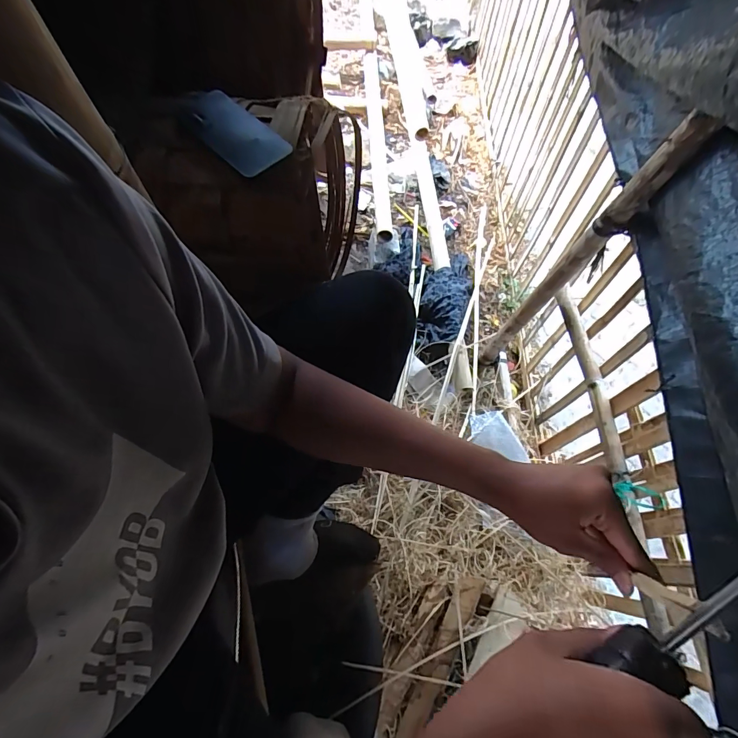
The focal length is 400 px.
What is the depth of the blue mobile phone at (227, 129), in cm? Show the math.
Opposite edges: (185, 93), (273, 165)
Real size parallel to the image plane: about 14.5 cm
Size in pixels = sqrt((273 - 185)^2 + (165 - 93)^2) = 114 px
Depth = focal length * real size / size in pixels = 400 * 14.5 / 114 = 50.9 cm
